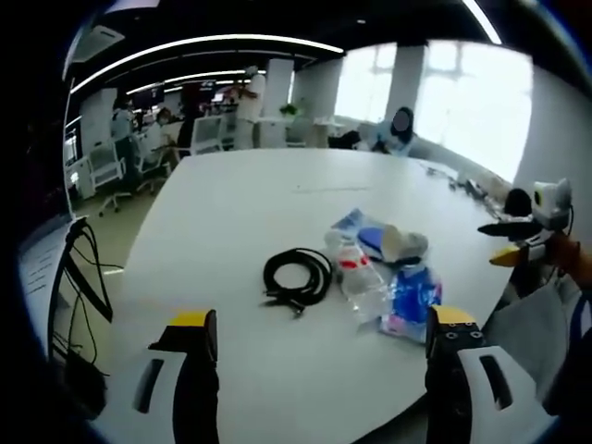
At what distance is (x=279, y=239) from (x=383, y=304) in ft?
0.776

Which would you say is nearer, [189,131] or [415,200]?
[415,200]

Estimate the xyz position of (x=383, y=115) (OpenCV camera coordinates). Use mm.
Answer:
(1193, -1997, 2919)

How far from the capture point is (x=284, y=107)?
3248 mm

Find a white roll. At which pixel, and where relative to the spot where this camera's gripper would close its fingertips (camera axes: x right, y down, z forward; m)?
[383,243], offset (0.137, -0.019, 0.250)

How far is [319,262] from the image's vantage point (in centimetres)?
34.4

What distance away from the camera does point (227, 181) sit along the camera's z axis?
60.1 cm

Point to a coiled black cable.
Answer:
(296, 275)

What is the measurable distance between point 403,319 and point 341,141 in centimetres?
274.4

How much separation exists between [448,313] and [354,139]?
2.842 m

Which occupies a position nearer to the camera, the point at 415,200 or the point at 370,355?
the point at 370,355

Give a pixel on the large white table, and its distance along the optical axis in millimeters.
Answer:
(240, 212), 459 millimeters

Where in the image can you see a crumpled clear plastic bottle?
(357, 280)

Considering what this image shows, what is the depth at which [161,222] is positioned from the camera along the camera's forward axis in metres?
0.379

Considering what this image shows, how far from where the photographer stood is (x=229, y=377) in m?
0.165

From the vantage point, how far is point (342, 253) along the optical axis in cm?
30.3

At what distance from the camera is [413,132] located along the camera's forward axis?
1712mm

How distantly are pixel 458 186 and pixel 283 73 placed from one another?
542.9 cm

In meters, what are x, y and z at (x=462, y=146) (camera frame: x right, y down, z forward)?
(1.881, -1.042, 1.831)

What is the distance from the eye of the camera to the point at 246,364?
185 mm

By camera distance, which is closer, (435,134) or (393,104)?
(435,134)
